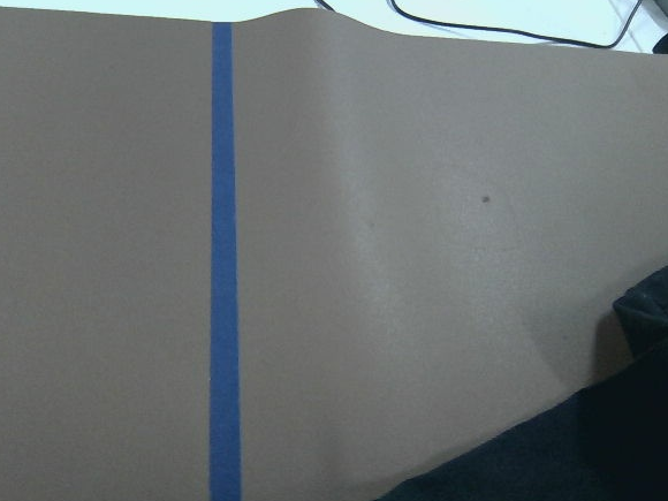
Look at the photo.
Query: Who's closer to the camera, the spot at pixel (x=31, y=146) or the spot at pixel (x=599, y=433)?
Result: The spot at pixel (x=599, y=433)
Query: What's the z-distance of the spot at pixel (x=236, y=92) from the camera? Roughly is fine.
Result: 0.26 m
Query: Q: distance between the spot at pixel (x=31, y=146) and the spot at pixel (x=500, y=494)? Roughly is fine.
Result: 0.23 m
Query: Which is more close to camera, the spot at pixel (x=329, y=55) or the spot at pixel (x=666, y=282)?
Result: The spot at pixel (x=666, y=282)
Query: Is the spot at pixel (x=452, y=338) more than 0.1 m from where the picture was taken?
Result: Yep
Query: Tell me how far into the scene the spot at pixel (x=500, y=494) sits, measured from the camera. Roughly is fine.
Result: 0.18 m
